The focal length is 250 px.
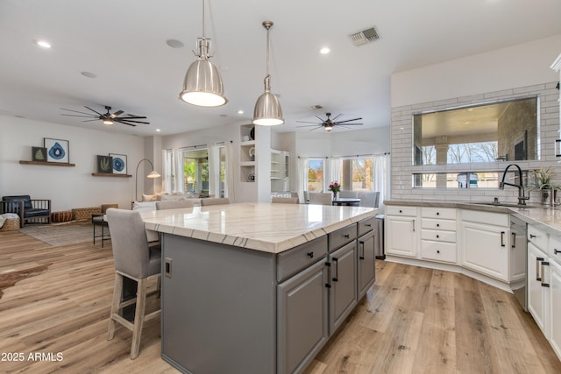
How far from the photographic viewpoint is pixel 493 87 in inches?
124

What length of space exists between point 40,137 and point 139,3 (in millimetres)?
7053

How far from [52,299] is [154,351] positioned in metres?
1.55

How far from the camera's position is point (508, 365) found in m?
1.56

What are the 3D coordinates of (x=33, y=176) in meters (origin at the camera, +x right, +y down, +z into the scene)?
(-6.74, -0.29, 6.86)

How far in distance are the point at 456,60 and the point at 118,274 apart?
4.46 m

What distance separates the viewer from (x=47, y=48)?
308 cm

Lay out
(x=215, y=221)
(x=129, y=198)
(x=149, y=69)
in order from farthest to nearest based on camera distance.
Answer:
(x=129, y=198) → (x=149, y=69) → (x=215, y=221)

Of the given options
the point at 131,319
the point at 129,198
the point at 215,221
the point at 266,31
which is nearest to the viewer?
the point at 215,221

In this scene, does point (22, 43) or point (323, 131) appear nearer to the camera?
point (22, 43)

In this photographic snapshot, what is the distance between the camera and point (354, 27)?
2.66m

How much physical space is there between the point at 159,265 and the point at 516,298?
3.07 metres

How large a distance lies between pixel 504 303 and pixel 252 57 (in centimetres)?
385

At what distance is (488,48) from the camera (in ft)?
10.1

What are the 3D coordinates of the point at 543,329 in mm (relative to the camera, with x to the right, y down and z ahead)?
(1781, 966, 1699)

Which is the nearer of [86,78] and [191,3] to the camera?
[191,3]

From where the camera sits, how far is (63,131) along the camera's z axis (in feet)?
24.0

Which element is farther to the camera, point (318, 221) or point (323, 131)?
point (323, 131)

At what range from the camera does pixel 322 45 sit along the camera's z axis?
303cm

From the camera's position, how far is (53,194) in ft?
23.6

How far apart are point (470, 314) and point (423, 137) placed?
2398 mm

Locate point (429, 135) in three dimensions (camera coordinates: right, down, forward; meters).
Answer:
(2.15, -0.75, 3.63)

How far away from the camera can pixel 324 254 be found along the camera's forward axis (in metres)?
1.56
